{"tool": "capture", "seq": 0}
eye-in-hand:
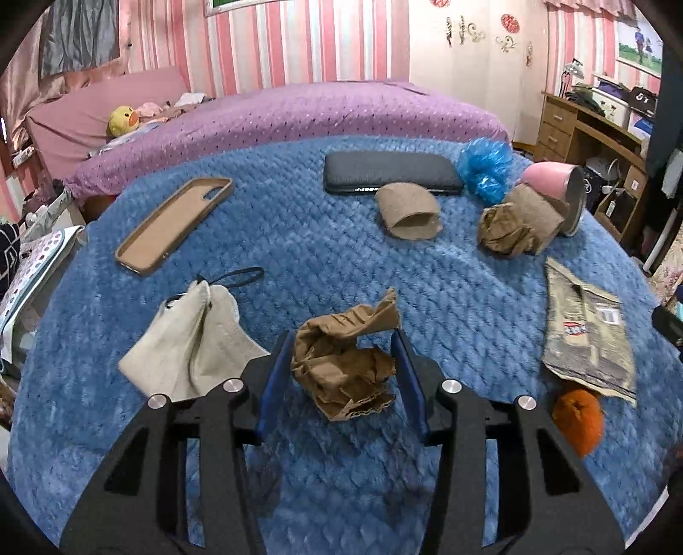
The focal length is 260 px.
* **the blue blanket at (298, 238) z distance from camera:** 0.212 metres
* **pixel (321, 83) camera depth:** 1.650 metres
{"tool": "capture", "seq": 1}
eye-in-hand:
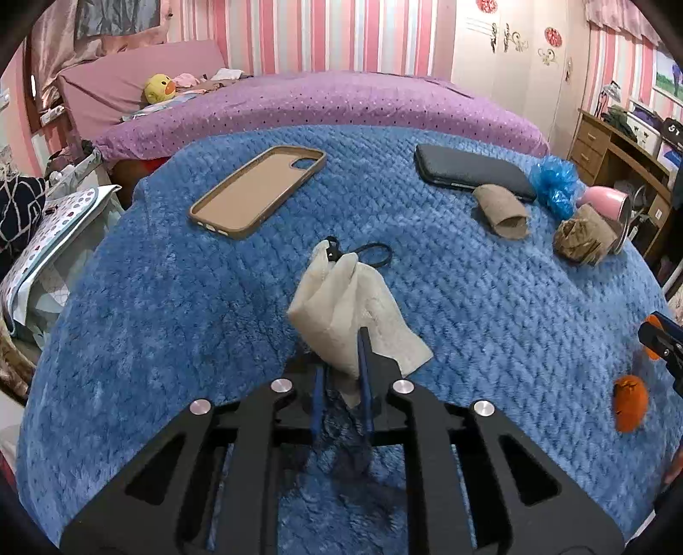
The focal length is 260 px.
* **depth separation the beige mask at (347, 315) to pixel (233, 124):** 0.665 metres
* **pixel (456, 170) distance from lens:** 0.254 metres
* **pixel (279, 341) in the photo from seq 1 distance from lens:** 0.135 metres
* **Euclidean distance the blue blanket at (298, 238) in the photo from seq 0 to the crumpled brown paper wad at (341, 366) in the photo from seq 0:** 0.132 metres
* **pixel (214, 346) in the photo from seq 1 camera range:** 0.130 metres
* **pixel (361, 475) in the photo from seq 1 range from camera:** 0.090 metres
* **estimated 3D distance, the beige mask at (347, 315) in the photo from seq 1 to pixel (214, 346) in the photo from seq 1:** 0.078 metres
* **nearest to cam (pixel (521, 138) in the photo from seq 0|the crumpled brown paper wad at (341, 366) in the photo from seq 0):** the crumpled brown paper wad at (341, 366) in the photo from seq 0
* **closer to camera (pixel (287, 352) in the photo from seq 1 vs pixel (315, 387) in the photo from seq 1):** pixel (315, 387) in the photo from seq 1
